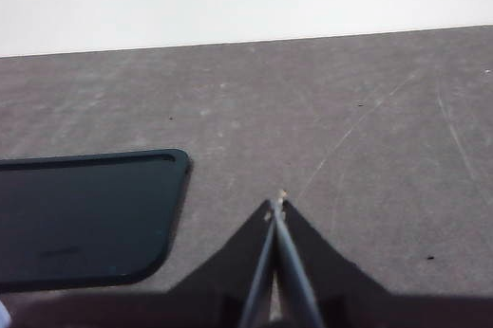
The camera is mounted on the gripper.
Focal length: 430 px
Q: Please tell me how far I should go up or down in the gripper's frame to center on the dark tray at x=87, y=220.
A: 0.12 m down
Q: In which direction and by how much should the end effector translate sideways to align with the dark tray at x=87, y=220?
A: 0.15 m left
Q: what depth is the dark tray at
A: 0.35 m
